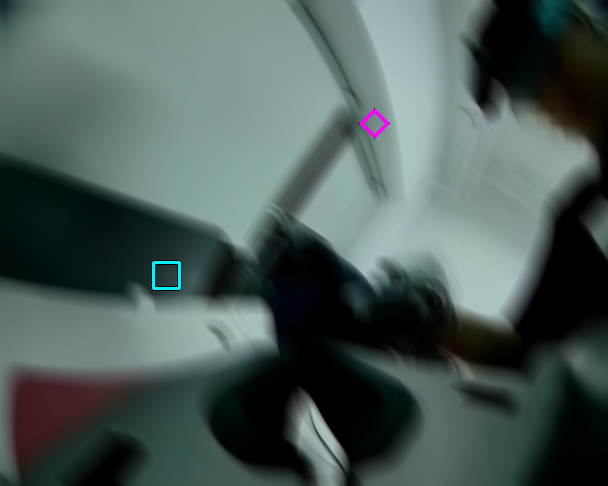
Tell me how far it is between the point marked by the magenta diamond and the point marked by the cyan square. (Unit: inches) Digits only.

41.2

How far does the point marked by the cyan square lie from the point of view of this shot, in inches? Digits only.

12.9

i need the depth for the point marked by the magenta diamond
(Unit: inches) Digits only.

30.0

